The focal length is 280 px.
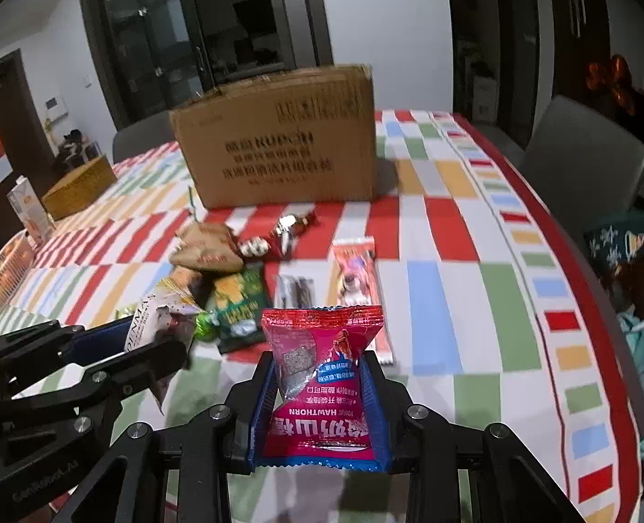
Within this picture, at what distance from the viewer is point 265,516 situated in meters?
0.11

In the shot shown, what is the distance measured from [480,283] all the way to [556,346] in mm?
92

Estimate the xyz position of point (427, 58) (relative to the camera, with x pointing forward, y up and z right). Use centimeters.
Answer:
(105.7, 101.1, 51.7)

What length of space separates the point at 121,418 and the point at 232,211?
280 mm

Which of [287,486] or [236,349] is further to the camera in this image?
[236,349]

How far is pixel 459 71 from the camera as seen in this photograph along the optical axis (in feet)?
8.44

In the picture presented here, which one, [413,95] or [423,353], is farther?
[413,95]

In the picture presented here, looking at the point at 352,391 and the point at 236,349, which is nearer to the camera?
the point at 352,391

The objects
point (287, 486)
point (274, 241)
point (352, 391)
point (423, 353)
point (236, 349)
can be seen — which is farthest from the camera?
point (274, 241)

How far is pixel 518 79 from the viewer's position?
2.04 meters

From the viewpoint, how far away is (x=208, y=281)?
0.837 ft

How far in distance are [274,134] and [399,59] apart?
4.137ft

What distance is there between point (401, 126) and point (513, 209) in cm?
33.8

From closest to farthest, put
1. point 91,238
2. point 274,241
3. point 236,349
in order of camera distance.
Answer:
1. point 236,349
2. point 274,241
3. point 91,238

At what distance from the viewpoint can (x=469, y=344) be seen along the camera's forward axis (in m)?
0.18

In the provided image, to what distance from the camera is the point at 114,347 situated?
0.12m

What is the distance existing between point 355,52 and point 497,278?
1.37 metres

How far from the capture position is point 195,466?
49mm

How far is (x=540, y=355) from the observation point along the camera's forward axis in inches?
6.43

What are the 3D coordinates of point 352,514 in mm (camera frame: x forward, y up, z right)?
(111, -142, 18)

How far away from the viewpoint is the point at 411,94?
3.988ft

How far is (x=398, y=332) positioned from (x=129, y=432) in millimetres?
186

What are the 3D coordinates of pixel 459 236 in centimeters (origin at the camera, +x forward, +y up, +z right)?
(27.0, 2.8, 14.3)
